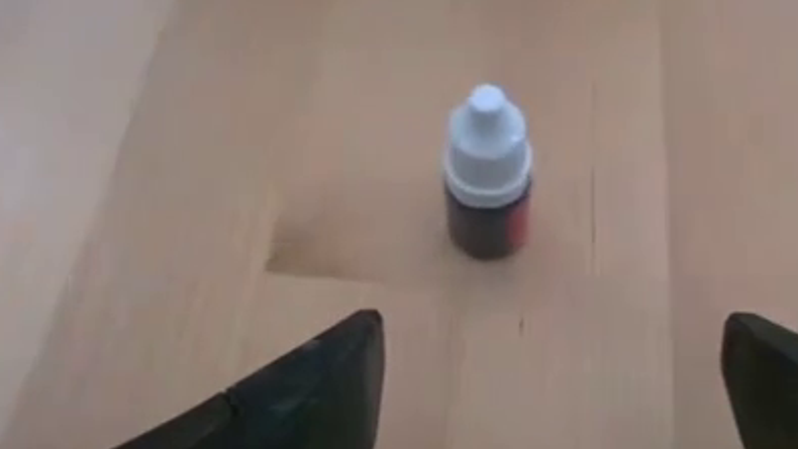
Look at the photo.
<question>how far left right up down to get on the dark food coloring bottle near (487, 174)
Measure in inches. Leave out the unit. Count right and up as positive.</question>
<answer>-0.4, +1.0</answer>
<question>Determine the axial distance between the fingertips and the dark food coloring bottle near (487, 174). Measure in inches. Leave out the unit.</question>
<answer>0.9</answer>
